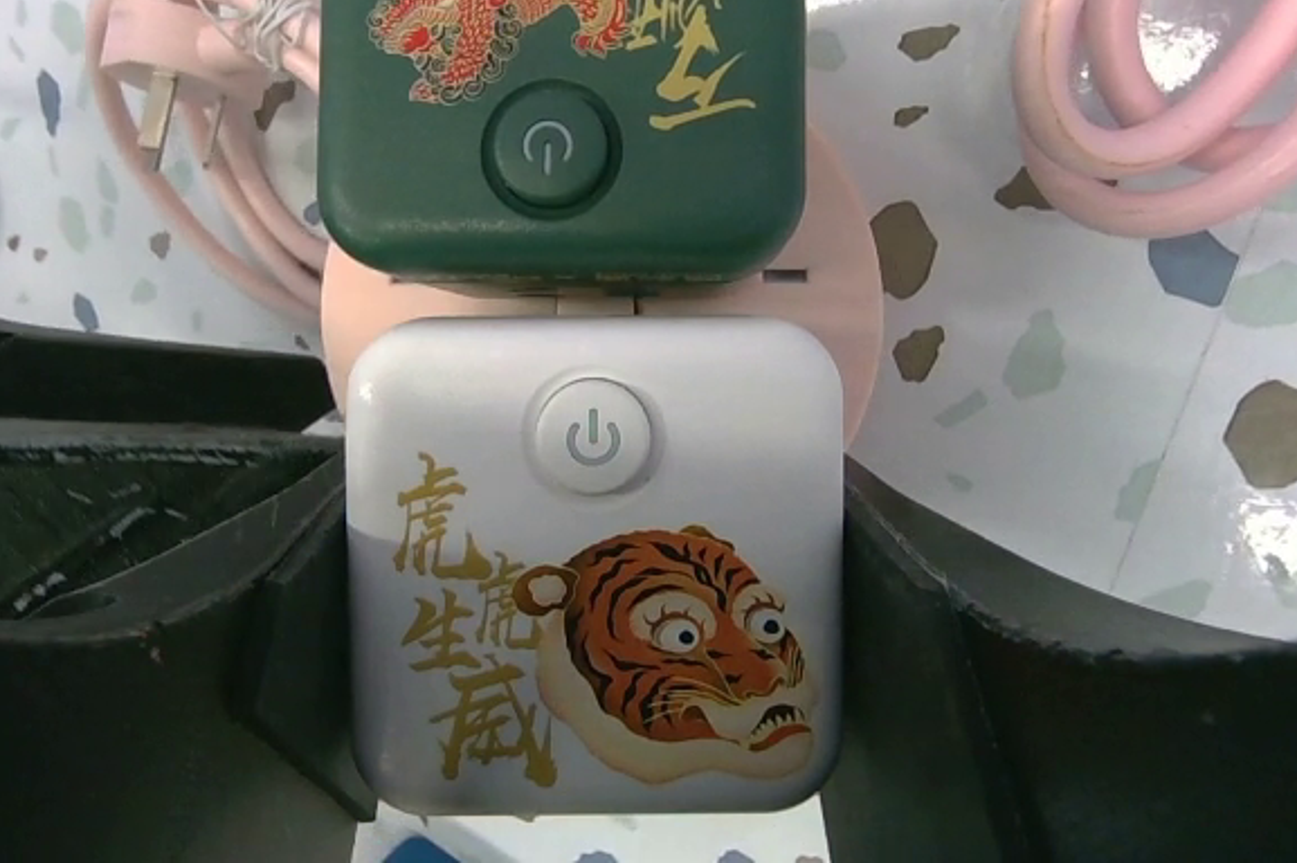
Q1. The white plastic cube plug located at (594, 459): how wide?
1) 6 cm
2) 11 cm
A1. 1) 6 cm

Q2. Report the point-to-point distance between the dark green plastic cube plug located at (563, 32) and the white plastic cube plug located at (594, 459).
1) 14 cm
2) 8 cm
3) 5 cm
A2. 3) 5 cm

Q3. If I'm looking through this camera, how far away is the white plastic cube plug located at (594, 459)?
1) 87 cm
2) 20 cm
3) 10 cm
4) 42 cm
A3. 3) 10 cm

